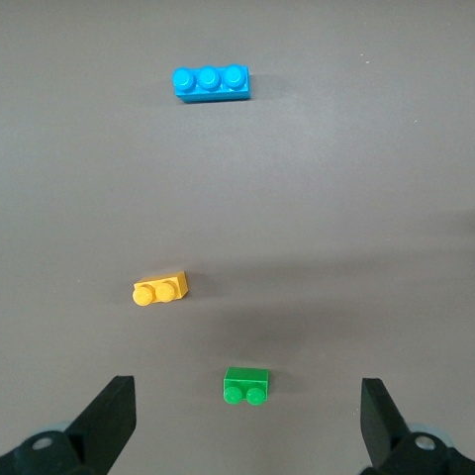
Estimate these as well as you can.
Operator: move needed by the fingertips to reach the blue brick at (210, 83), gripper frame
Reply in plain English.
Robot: About 2.8 in to the left, 9.1 in up and 13.2 in forward.
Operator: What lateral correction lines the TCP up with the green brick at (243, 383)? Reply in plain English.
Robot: I'd say 1.3 in to the left.
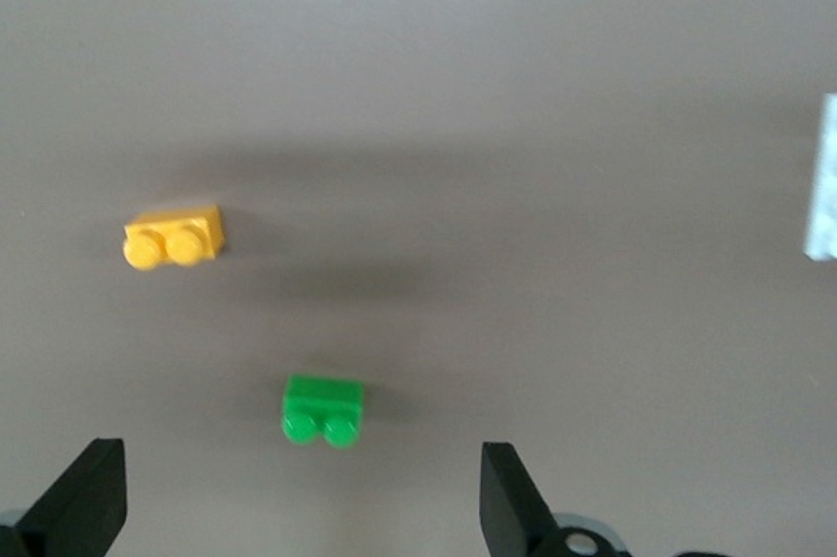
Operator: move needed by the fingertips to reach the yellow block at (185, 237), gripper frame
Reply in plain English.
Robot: About 4.1 in to the left, 1.2 in up and 10.8 in forward.
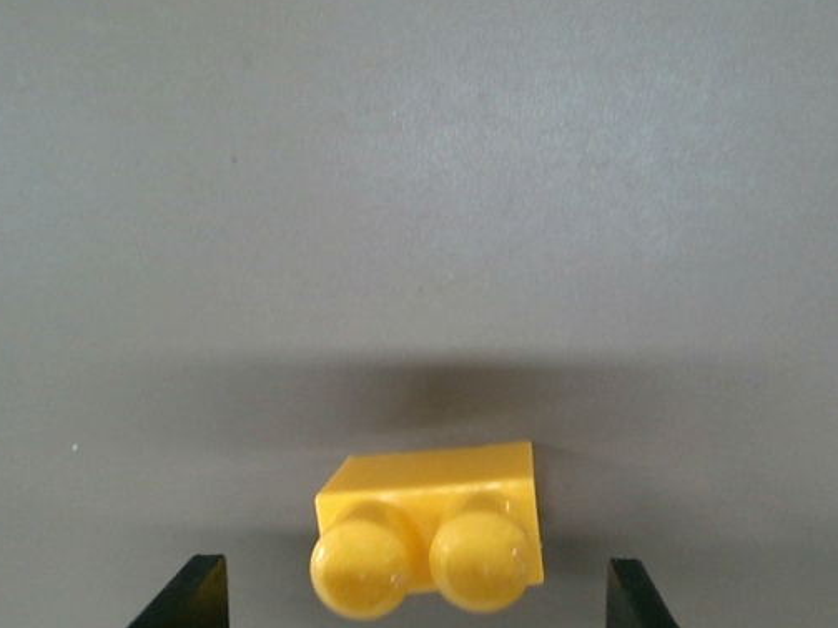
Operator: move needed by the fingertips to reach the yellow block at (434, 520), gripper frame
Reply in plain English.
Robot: About 0.1 in to the right, 0.4 in up and 0.5 in forward.
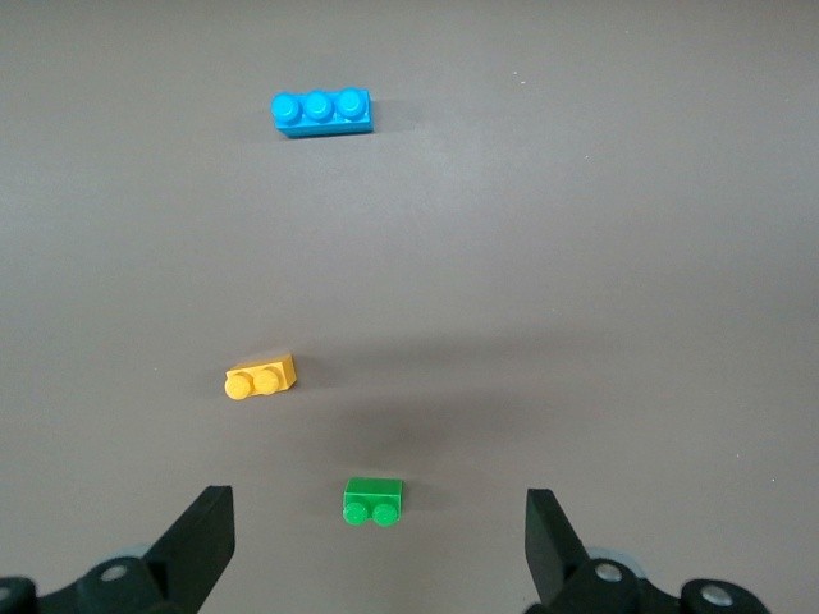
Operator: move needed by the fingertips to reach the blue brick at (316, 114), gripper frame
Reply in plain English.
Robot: About 3.3 in to the left, 8.9 in up and 13.4 in forward.
